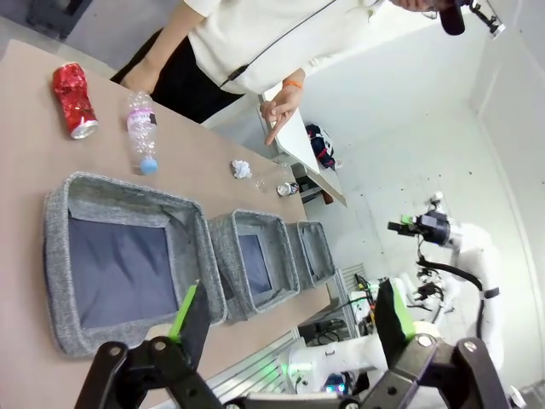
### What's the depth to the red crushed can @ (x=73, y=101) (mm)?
395

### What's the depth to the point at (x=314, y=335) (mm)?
2194

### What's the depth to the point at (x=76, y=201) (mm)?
380

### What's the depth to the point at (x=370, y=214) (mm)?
3720

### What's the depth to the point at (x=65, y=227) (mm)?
293

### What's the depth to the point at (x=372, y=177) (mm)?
3764

